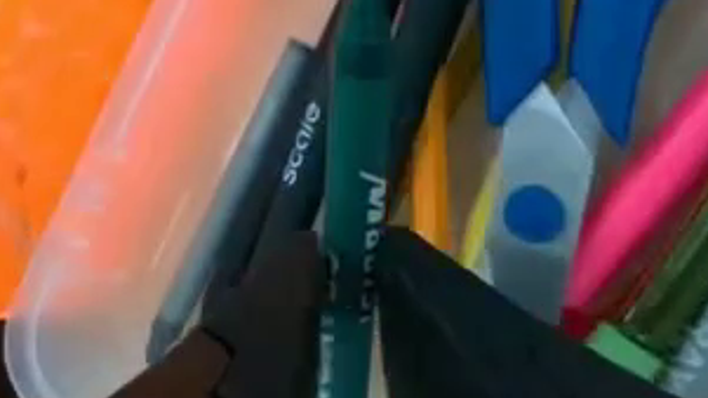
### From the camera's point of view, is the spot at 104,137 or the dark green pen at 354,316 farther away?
Seen from the camera, of the dark green pen at 354,316 and the spot at 104,137 the further one is the spot at 104,137.

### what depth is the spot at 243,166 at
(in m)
From the lens, the spot at 243,166 is about 0.18 m away.

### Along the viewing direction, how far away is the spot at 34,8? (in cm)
The depth of the spot at 34,8 is 24 cm.

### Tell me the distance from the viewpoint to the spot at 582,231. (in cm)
The estimated depth of the spot at 582,231 from the camera is 14 cm.

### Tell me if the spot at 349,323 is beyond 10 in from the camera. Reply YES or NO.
NO

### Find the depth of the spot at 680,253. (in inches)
The range from the camera to the spot at 680,253 is 5 in.

